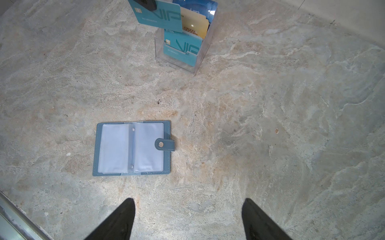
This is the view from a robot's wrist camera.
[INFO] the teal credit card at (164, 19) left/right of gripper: left
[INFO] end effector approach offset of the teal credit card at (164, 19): 0.228 m
